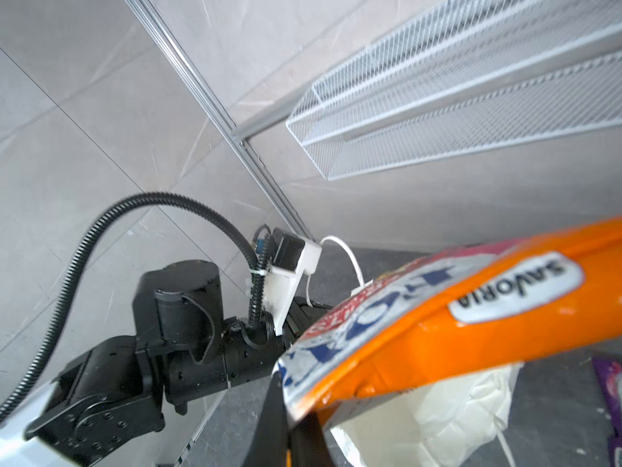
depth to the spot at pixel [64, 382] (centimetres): 21.7
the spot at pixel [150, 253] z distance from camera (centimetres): 61.4
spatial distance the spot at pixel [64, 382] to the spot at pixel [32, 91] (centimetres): 56.1
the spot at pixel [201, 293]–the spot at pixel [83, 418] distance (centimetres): 12.2
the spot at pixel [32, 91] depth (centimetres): 46.7
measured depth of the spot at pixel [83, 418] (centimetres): 18.5
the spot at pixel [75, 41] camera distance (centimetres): 50.9
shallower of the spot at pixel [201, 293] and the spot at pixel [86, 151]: spot at pixel [201, 293]
